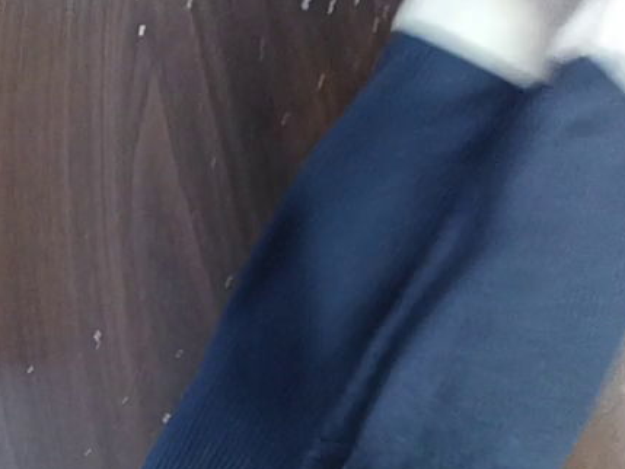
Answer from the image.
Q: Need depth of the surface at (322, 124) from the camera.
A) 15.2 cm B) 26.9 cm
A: A
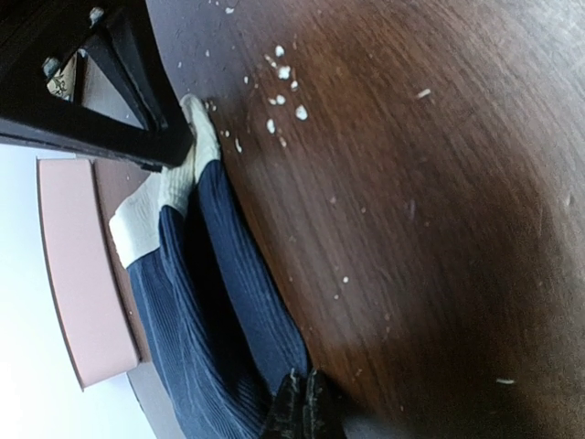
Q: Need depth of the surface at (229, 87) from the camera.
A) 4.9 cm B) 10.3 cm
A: B
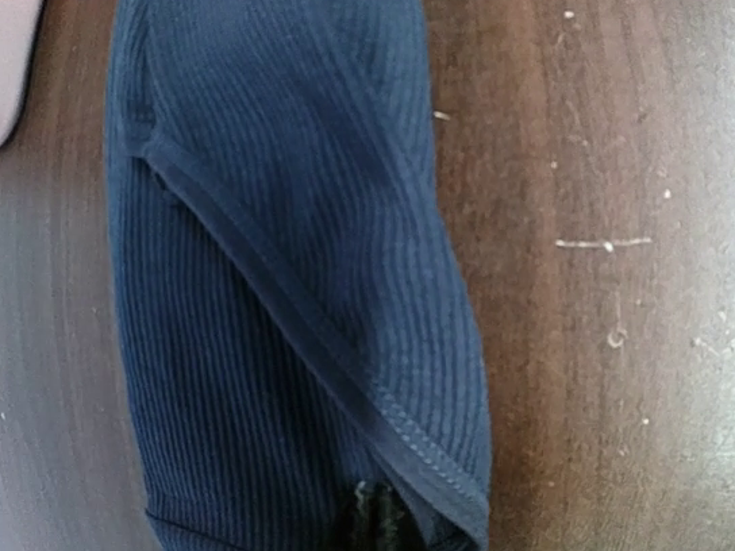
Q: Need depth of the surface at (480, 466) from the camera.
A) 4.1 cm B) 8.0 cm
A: B
